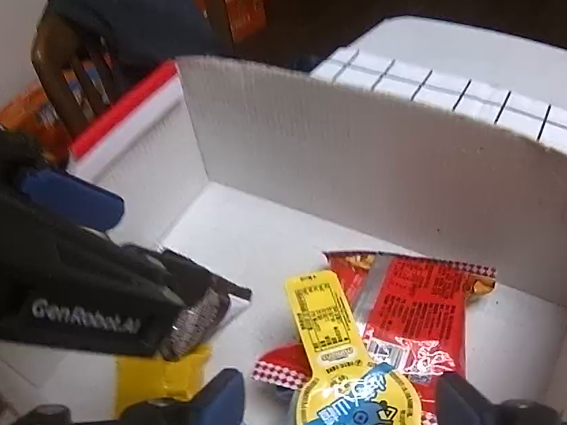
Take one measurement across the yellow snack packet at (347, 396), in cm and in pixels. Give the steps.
True span ≈ 5.1 cm
Endpoints: (296, 409), (410, 382)
Apparent span = √((410 - 296)² + (409 - 382)²) = 117 px
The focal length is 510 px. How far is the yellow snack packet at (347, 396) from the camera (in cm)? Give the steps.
Depth = focal length · true span / apparent span = 510 · 5.1 / 117 = 22.2 cm
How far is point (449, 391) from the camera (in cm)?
12.2
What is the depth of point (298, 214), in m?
0.348
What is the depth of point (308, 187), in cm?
32.8
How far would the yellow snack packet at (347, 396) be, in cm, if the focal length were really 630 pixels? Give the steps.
Depth = focal length · true span / apparent span = 630 · 5.1 / 117 = 27.5 cm
